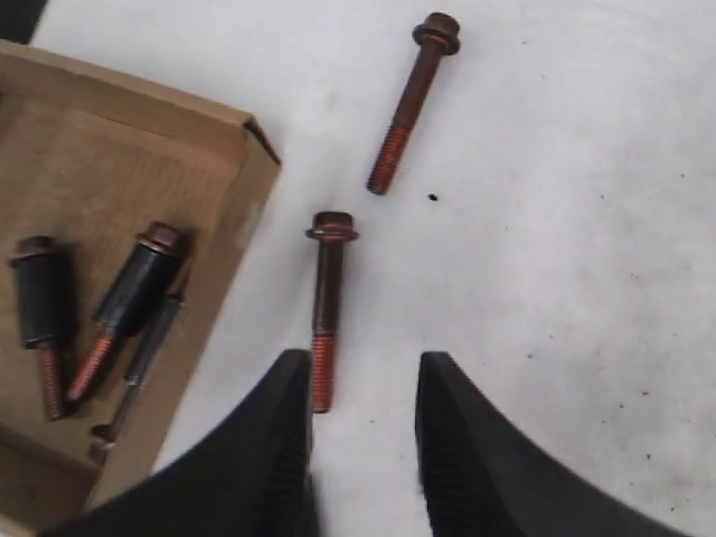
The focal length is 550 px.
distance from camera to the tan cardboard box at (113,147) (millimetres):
248
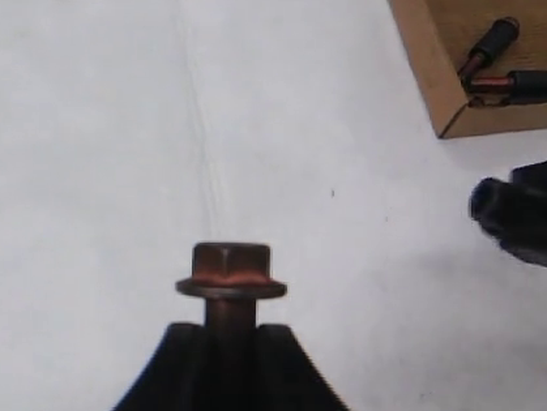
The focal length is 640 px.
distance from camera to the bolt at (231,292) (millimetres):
117
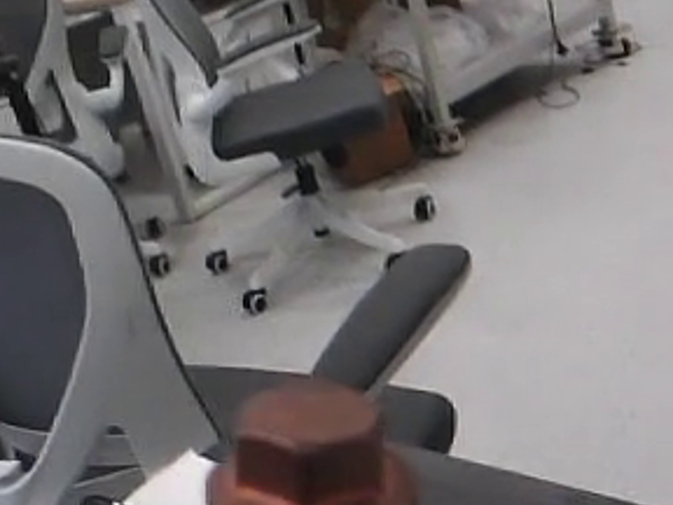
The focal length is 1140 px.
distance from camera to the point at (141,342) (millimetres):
992
